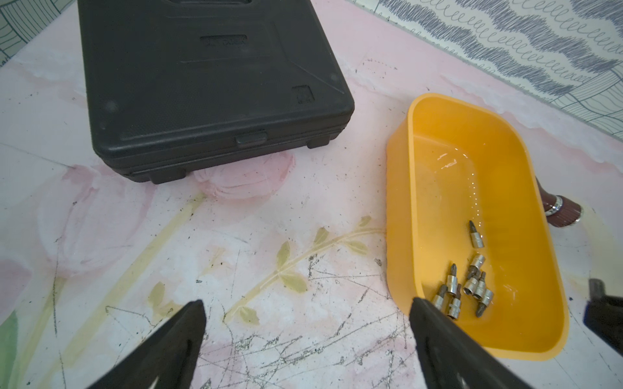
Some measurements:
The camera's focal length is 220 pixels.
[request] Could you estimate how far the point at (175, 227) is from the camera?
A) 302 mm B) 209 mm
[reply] B)
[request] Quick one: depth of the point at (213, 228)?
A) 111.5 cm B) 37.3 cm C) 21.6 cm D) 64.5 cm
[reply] C)
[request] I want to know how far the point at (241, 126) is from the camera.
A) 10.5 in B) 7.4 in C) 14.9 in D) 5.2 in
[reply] B)
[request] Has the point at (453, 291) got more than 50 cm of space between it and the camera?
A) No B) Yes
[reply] A)
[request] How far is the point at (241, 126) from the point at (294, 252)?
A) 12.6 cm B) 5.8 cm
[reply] A)
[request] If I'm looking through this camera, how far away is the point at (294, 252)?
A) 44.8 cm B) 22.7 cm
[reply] B)
